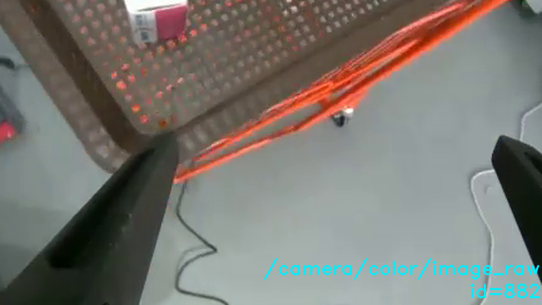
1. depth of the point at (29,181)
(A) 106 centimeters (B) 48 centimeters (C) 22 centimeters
(A)
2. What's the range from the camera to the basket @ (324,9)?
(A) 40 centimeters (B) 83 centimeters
(A)
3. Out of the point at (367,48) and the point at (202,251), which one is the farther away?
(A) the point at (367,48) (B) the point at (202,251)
(B)
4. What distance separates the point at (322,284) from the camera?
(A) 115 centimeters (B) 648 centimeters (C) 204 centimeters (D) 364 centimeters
(A)
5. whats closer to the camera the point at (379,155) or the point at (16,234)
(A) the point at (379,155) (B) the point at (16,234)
(B)
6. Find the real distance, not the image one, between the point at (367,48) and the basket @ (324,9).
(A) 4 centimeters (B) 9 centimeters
(B)
